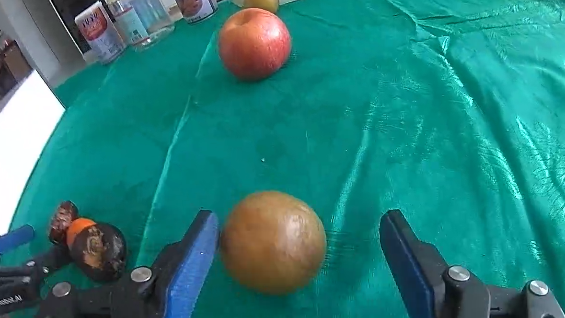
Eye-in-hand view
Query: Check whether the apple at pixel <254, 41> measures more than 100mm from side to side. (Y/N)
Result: N
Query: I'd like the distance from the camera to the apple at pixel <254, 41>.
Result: 235mm
